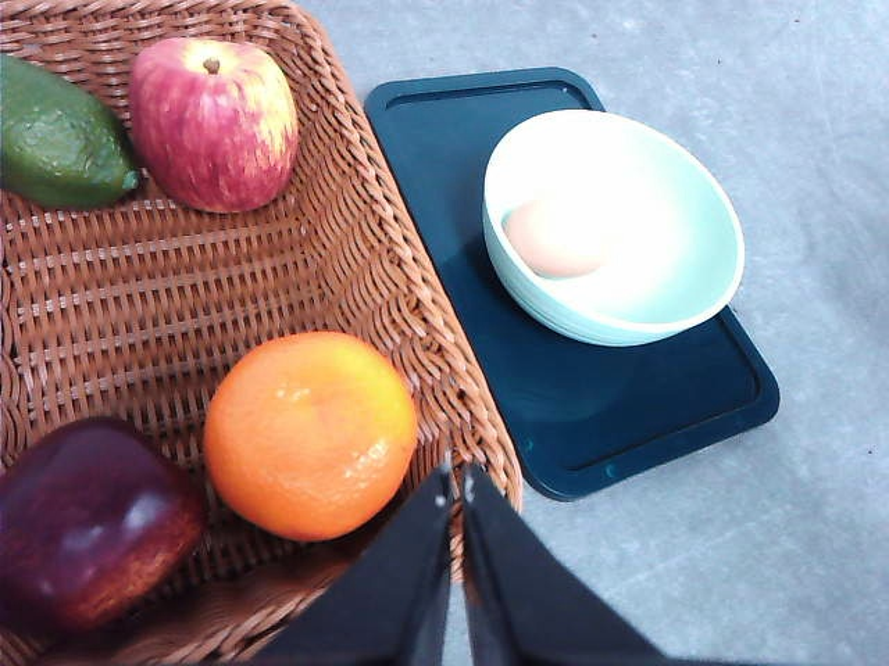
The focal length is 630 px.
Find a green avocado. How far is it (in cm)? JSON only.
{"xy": [56, 138], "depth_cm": 25.9}
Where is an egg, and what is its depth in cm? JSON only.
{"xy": [556, 239], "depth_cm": 33.0}
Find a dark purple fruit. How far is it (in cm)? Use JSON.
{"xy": [84, 522], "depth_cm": 18.6}
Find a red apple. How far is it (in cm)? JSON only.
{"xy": [213, 122], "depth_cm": 26.0}
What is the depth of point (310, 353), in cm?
23.0
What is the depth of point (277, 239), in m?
0.316
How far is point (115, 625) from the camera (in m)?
0.215
